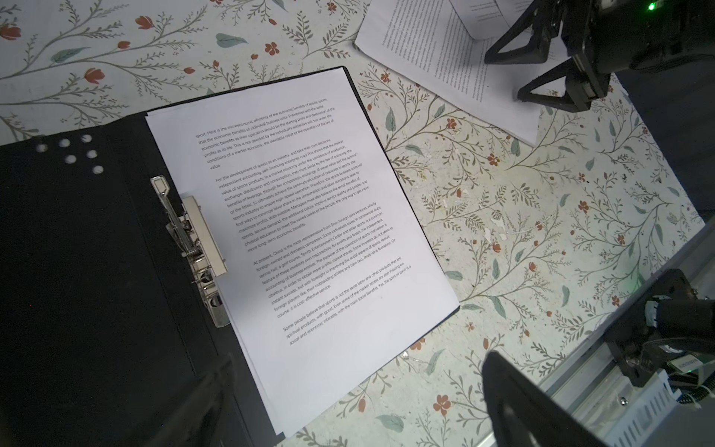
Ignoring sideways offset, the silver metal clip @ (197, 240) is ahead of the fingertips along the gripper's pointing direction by 12.6 centimeters.
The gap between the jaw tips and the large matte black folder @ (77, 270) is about 25.1 centimeters.
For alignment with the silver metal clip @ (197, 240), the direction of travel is left.
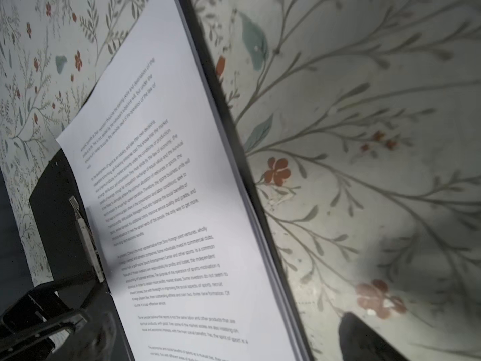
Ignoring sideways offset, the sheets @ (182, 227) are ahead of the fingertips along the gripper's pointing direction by 8.8 centimeters.
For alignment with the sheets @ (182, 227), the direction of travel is left.
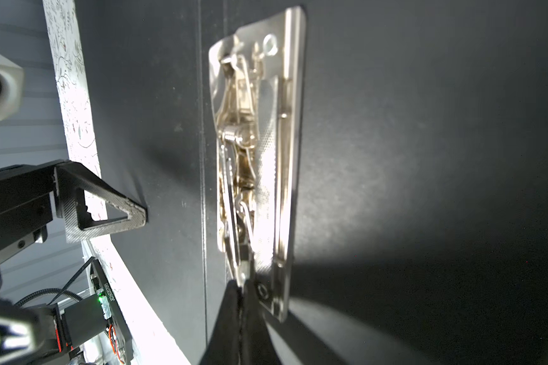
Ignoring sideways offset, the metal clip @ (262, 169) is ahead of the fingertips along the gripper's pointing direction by 0.7 centimeters.
